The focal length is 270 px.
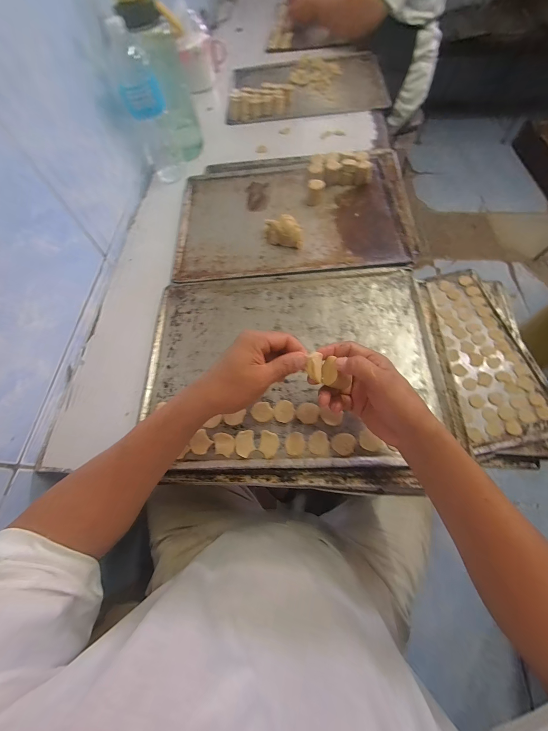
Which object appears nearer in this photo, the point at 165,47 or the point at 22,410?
the point at 22,410

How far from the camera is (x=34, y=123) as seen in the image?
0.395 meters

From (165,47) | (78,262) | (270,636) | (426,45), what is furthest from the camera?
(426,45)

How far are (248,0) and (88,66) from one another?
1.303m

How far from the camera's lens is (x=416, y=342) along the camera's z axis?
0.429 meters

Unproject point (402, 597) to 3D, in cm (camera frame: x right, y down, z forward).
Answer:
(22.1, 40.0, 47.0)

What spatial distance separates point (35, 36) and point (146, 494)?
2.205 ft

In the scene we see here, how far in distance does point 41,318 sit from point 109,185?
329mm

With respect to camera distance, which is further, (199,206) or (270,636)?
(199,206)

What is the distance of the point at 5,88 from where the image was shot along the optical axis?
353 millimetres

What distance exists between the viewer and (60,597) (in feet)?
0.815

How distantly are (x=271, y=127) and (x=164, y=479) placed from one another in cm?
92.2

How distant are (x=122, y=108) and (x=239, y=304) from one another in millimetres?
552

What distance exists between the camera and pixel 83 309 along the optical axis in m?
0.503

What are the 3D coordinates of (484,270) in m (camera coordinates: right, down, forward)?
(1.065, -0.479, 1.377)

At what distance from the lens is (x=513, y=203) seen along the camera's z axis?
1556 millimetres

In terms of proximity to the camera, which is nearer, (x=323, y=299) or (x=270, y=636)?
(x=270, y=636)

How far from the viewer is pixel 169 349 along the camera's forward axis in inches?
18.28

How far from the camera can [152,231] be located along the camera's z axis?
0.656 meters

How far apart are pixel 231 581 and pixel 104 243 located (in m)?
0.624

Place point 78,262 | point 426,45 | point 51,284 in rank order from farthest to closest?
point 426,45, point 78,262, point 51,284

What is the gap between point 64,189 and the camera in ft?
1.491

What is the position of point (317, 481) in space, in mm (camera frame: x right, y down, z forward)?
(58, 154, 364)
